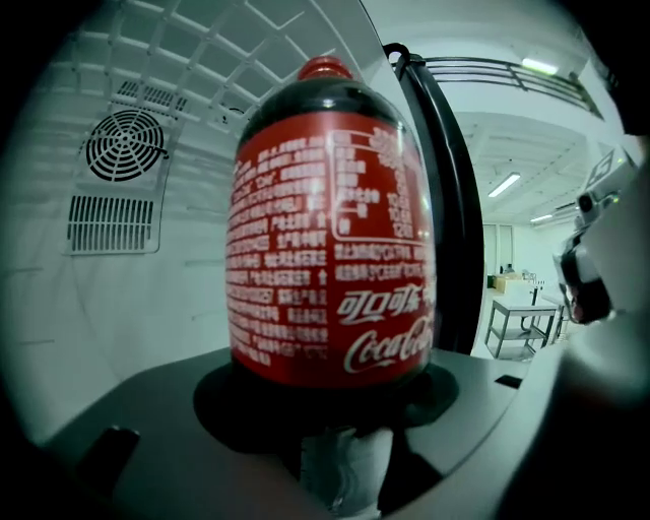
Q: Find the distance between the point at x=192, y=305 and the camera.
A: approximately 129 millimetres
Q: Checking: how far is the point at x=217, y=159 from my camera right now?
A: approximately 146 millimetres
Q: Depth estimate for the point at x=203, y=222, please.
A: approximately 141 millimetres
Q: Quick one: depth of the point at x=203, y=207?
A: approximately 140 millimetres
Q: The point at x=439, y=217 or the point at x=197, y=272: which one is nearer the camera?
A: the point at x=439, y=217
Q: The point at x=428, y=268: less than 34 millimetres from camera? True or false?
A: false
